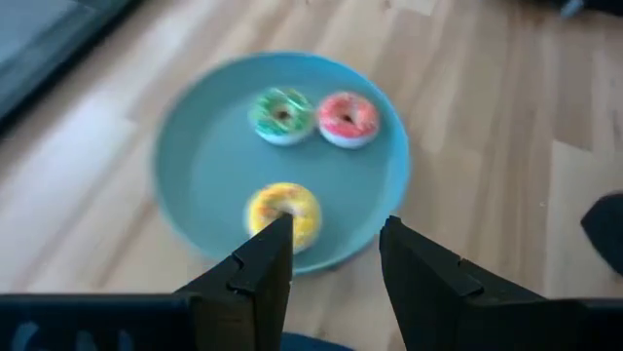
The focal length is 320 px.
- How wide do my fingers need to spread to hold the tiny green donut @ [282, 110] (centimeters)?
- Approx. 5.0 centimeters
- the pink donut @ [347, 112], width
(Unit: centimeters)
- Approx. 4.7 centimeters
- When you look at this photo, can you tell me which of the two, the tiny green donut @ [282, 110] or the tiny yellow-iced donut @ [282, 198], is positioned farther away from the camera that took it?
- The tiny green donut
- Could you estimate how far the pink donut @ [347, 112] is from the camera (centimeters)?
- Approx. 25.4 centimeters
